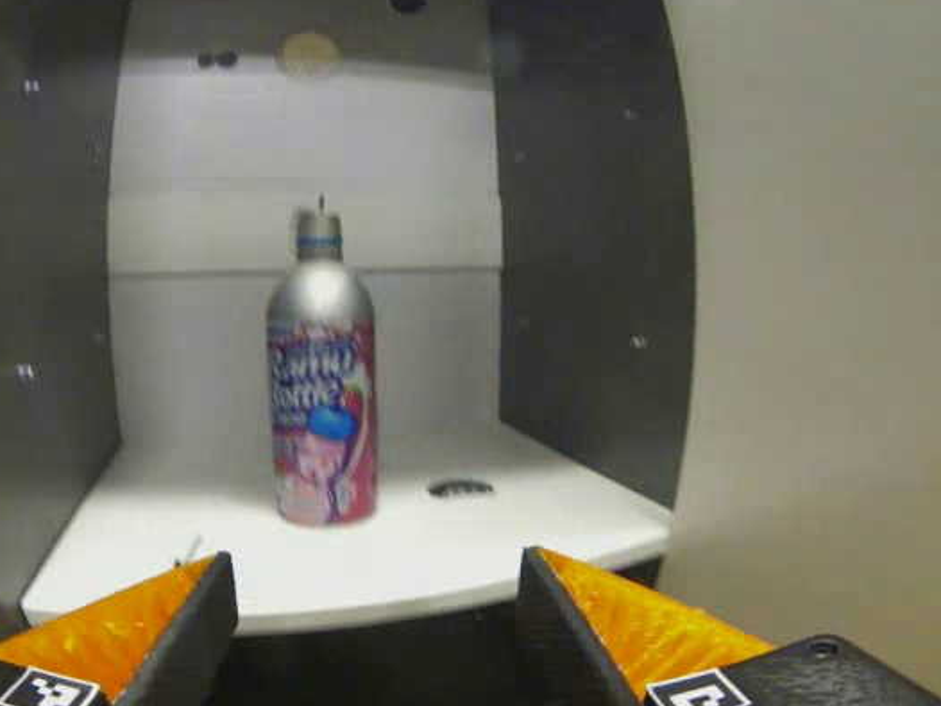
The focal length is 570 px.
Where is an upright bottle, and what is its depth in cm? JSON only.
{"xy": [322, 372], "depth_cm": 28.9}
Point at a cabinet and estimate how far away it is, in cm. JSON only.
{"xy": [8, 252], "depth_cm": 22.9}
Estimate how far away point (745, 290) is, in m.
0.24
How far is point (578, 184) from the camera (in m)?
0.38
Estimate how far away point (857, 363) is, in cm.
17.9
